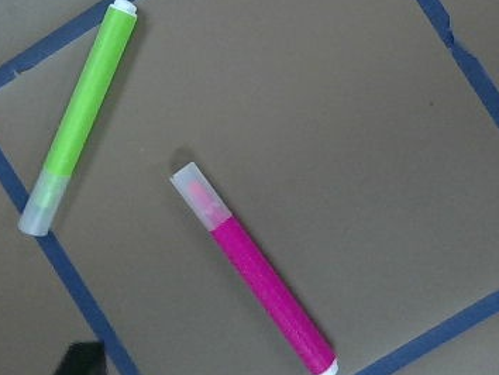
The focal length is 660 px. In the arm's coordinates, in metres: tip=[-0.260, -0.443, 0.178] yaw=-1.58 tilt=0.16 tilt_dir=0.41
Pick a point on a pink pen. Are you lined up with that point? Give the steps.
Pink pen: at (302, 334)
Spot straight below the gripper: (301, 237)
Gap right in the picture ≈ -0.001 m
Gap up in the picture ≈ -0.049 m
Picture right, in the arm's axes = (cos(yaw), sin(yaw)) = (cos(-1.58), sin(-1.58)) = (-0.009, -1.000)
Picture up, in the arm's axes = (-sin(yaw), cos(yaw)) = (1.000, -0.009)
Move = gap right · picture right + gap up · picture up = -0.001 · (-0.009, -1.000) + (-0.049) · (1.000, -0.009) = (-0.049, 0.001) m
Target = tip + move = (-0.260, -0.443) + (-0.049, 0.001) = (-0.309, -0.442) m
Distance to move = √((-0.049)² + 0.001²) = 0.049 m
Lined up (within 0.02 m)? 0.049 ≥ 0.02, so no
